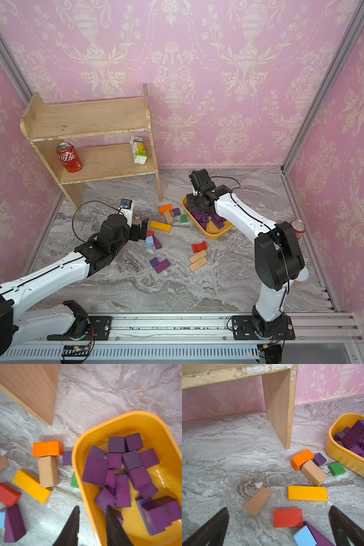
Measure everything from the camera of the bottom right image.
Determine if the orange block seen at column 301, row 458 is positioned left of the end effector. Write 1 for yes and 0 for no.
0
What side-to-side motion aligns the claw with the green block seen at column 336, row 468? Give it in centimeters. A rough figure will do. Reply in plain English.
Taken left-right from the claw, the green block seen at column 336, row 468 is located 15 centimeters right.
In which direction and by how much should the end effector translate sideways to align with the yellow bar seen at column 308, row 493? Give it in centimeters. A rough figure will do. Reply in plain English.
The side-to-side move that centers the gripper on the yellow bar seen at column 308, row 493 is 7 centimeters right.
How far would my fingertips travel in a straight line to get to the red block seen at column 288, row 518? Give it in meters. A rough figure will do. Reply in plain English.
Measured at the fingertips, my distance to the red block seen at column 288, row 518 is 0.14 meters.
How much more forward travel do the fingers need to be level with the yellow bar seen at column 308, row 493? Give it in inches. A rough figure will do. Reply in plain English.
To be level with the yellow bar seen at column 308, row 493, the gripper must still advance 4 inches.
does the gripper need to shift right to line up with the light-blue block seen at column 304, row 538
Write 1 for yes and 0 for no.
1
